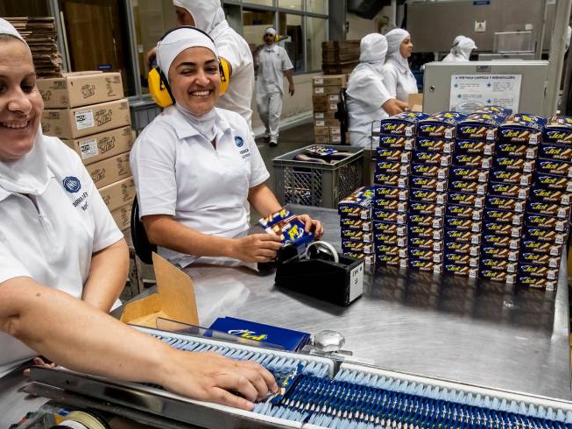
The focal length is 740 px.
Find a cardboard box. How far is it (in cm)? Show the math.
Position in the image: (86, 119)
Opposite edges: (42, 126), (130, 112)
Apparent size = √((130 - 42)² + (126 - 112)²) = 89 px
True size ≈ 42.8 cm
Distance = focal length · true size / apparent size = 740 · 42.8 / 89 = 355.9 cm
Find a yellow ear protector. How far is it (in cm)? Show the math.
Position in the image: (163, 82)
Opposite edges: (149, 87), (227, 60)
Apparent size = √((227 - 149)² + (87 - 60)²) = 83 px
True size ≈ 24.3 cm
Distance = focal length · true size / apparent size = 740 · 24.3 / 83 = 216.7 cm
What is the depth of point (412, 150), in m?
1.750
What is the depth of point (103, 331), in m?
1.372
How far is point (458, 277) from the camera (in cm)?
180.1
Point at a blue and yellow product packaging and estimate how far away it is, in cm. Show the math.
Position in the image: (440, 125)
Opposite edges: (415, 132), (467, 117)
Apparent size = √((467 - 415)² + (132 - 117)²) = 54 px
True size ≈ 12.6 cm
Distance = focal length · true size / apparent size = 740 · 12.6 / 54 = 172.7 cm
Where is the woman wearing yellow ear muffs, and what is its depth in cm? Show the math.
Position in the image: (201, 163)
Opposite edges: (173, 30), (223, 263)
Apparent size = √((223 - 173)² + (263 - 30)²) = 238 px
True size ≈ 68.9 cm
Distance = focal length · true size / apparent size = 740 · 68.9 / 238 = 214.2 cm
